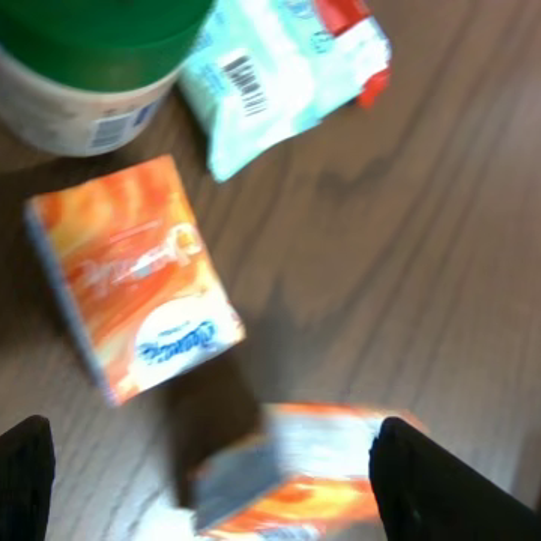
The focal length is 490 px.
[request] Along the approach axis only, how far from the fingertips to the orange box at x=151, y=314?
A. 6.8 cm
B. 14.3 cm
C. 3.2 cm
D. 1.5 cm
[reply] A.
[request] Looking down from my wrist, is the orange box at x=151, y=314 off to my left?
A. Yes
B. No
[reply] A.
